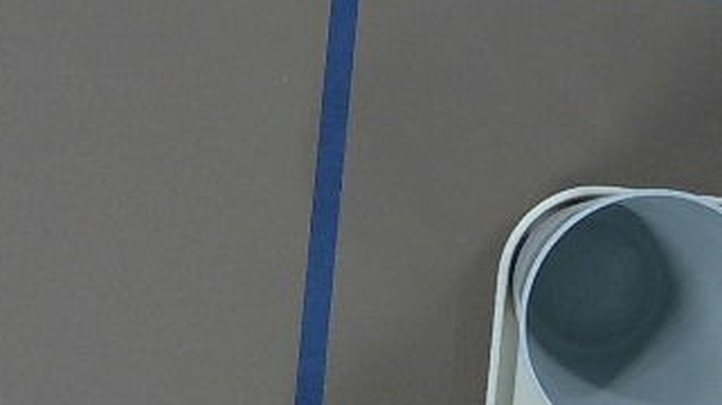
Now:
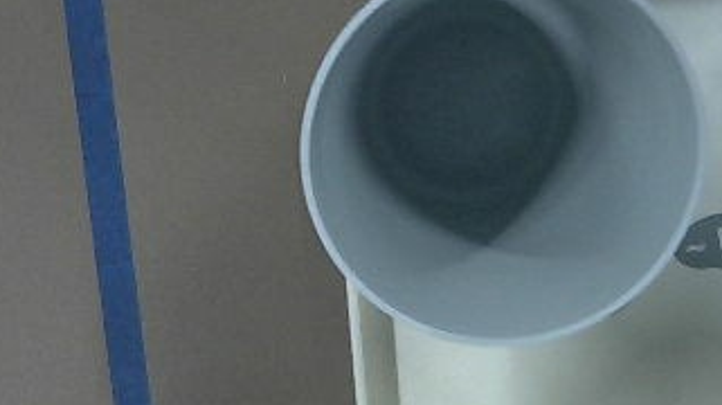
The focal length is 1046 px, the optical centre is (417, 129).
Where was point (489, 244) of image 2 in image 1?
[605, 387]
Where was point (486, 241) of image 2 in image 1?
[602, 385]
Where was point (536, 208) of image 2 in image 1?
[637, 367]
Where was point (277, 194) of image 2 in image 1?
[441, 325]
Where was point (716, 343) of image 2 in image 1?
out of view
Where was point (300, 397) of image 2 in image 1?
out of view
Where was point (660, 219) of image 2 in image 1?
out of view
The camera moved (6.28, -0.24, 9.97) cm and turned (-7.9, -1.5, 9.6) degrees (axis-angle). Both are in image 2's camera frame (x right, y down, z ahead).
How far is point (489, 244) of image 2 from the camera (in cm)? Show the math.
Same point in image 1: (605, 387)
Lens distortion: small
With the camera's turn undone = (605, 387) rotated by (7.9, 1.5, -9.6) degrees = (657, 203)
Shift in x = 657 − 489 = 168 px
Pixels from centre = 657 − 417 = 240 px
Depth = (focal length × move right − pixels from centre × move ahead) / shift = (1046 × 6.28 − 240 × 9.97) / 168 = (6568.88 − 2392.8) / 168 = 4176.08 / 168 = 24.9 cm
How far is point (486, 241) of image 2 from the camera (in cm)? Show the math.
Same point in image 1: (602, 385)
Lens distortion: small
With the camera's turn undone = (602, 385) rotated by (7.9, 1.5, -9.6) degrees = (654, 202)
Shift in x = 654 − 486 = 168 px
Pixels from centre = 654 − 417 = 237 px
Depth = (focal length × move right − pixels from centre × move ahead) / shift = (1046 × 6.28 − 237 × 9.97) / 168 = (6568.88 − 2362.89) / 168 = 4205.99 / 168 = 25.0 cm
